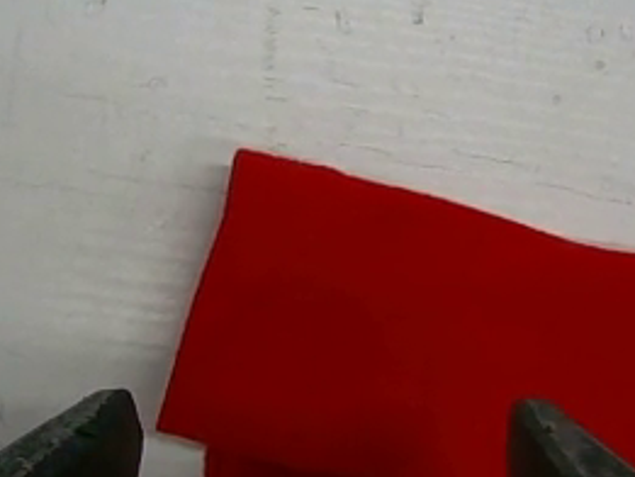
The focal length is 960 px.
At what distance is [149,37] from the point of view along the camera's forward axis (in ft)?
0.658

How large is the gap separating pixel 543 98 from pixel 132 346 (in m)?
0.105

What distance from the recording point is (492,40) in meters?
0.215

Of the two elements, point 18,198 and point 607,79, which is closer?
point 18,198

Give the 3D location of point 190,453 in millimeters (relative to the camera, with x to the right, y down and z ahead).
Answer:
(-25, 42, 187)

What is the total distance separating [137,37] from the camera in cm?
20.0

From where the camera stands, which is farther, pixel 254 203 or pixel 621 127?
pixel 621 127

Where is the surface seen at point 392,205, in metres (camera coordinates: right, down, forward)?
(0.016, -0.007, 0.199)

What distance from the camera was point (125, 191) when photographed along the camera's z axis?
194 millimetres

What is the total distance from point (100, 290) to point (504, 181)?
3.50 inches

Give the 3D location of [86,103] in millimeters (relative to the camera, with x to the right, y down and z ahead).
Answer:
(-46, -27, 196)

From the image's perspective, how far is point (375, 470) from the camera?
0.191 meters

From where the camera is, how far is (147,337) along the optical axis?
0.621 ft

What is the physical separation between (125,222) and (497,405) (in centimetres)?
8.5

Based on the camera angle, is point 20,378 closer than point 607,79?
Yes

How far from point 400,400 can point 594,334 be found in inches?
1.79

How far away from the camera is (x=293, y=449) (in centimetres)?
18.8

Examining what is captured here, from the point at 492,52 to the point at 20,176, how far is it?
10.4 centimetres

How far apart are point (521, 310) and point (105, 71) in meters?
0.099

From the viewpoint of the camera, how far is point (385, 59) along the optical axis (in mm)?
209

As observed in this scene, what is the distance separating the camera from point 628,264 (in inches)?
8.18
